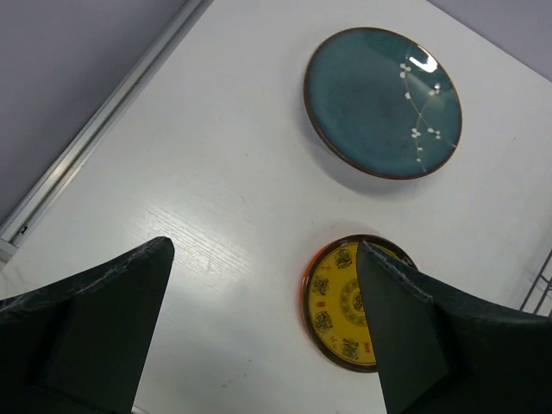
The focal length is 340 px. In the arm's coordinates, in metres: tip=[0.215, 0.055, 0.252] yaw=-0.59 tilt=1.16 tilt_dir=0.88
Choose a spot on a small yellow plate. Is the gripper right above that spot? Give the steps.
Small yellow plate: at (345, 302)
Spot straight below the gripper: (223, 280)
Offset right in the image: about 0.140 m
Offset up in the image: about -0.023 m
Image right, in the arm's axes = (cos(yaw), sin(yaw)) = (cos(-0.59), sin(-0.59)) = (0.831, -0.556)
Image up, in the arm's axes = (-sin(yaw), cos(yaw)) = (0.556, 0.831)
Move = offset right * image right + offset up * image up = 0.140 * (0.831, -0.556) + (-0.023) * (0.556, 0.831) = (0.104, -0.097) m
New position = tip + move = (0.215, 0.055) + (0.104, -0.097) = (0.319, -0.042) m
Length of the move = sqrt(0.104^2 + (-0.097)^2) = 0.142 m
Lined up (within 0.02 m)? 0.142 >= 0.02, so no
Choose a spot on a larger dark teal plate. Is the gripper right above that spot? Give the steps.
Larger dark teal plate: at (382, 102)
Spot straight below the gripper: (223, 280)
Offset right in the image: about 0.193 m
Offset up in the image: about 0.230 m
Image right, in the arm's axes = (cos(yaw), sin(yaw)) = (cos(-0.59), sin(-0.59)) = (0.831, -0.556)
Image up, in the arm's axes = (-sin(yaw), cos(yaw)) = (0.556, 0.831)
Move = offset right * image right + offset up * image up = 0.193 * (0.831, -0.556) + 0.230 * (0.556, 0.831) = (0.288, 0.084) m
New position = tip + move = (0.215, 0.055) + (0.288, 0.084) = (0.503, 0.139) m
Length of the move = sqrt(0.288^2 + 0.084^2) = 0.300 m
Lined up (within 0.02 m)? 0.300 >= 0.02, so no
